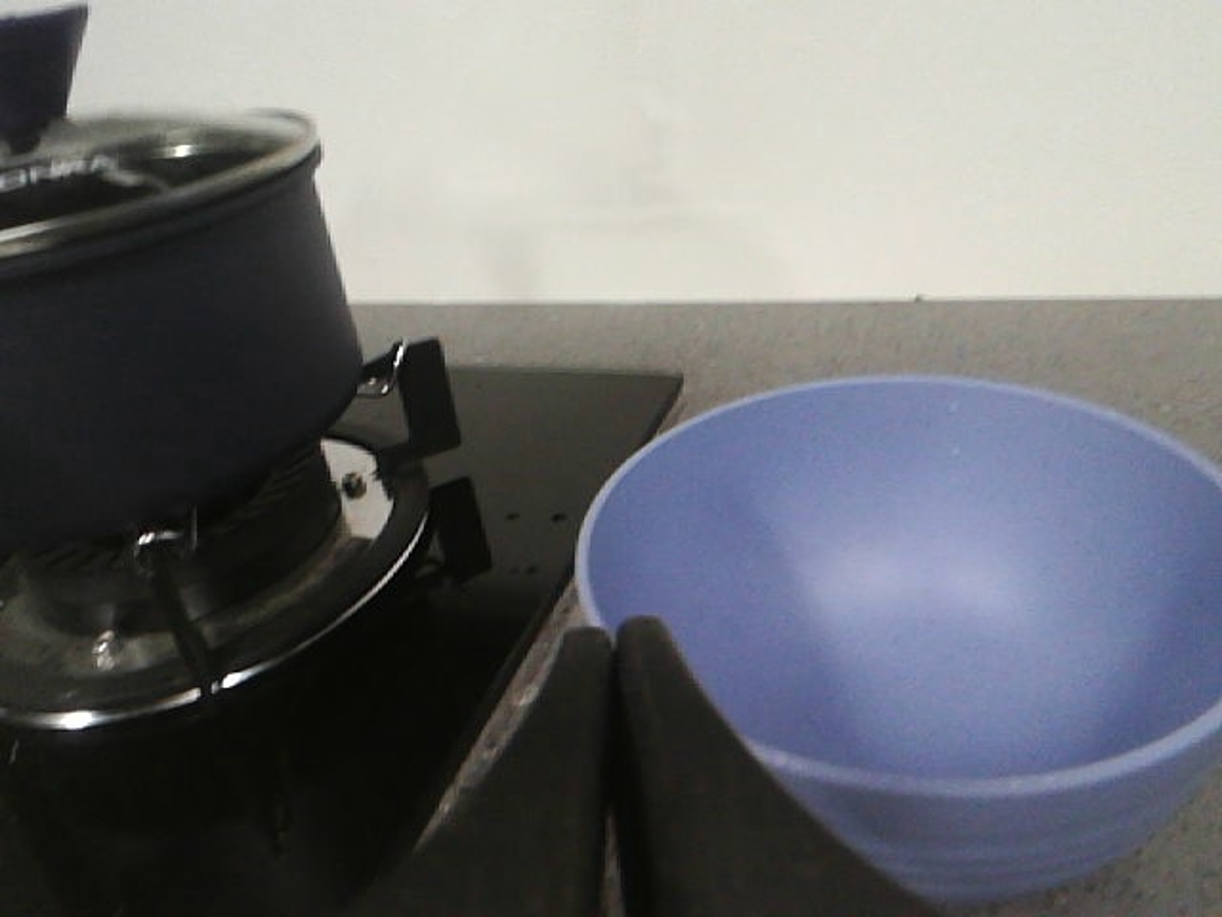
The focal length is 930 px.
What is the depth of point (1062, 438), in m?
0.248
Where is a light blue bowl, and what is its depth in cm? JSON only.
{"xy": [940, 591], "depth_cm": 27.3}
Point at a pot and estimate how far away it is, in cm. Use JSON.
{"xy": [180, 344], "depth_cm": 26.1}
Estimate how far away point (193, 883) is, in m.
0.237
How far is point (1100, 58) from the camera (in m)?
0.436
